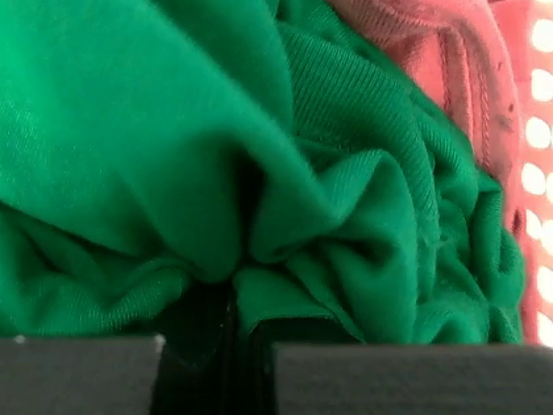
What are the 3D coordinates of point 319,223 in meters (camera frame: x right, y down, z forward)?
(0.007, 0.003, 0.092)

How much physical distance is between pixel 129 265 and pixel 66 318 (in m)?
0.015

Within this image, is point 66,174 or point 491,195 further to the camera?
point 491,195

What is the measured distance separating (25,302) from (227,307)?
0.035 m

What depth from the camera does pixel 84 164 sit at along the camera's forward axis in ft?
0.287

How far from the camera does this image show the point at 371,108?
0.101 m

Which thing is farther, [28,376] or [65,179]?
[65,179]

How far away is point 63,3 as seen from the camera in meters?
0.076

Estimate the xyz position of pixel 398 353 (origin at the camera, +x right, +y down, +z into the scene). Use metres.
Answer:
(0.008, 0.010, 0.035)

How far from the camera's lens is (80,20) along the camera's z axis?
0.253 ft

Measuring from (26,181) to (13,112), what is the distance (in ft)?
0.039

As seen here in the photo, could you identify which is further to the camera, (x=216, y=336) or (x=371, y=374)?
(x=216, y=336)

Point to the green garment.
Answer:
[24, 65]

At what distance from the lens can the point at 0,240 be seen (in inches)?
3.48

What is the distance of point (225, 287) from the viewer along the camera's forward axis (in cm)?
10.3

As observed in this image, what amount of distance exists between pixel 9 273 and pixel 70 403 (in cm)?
6.5

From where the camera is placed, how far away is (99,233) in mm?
93

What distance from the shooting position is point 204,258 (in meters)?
0.099
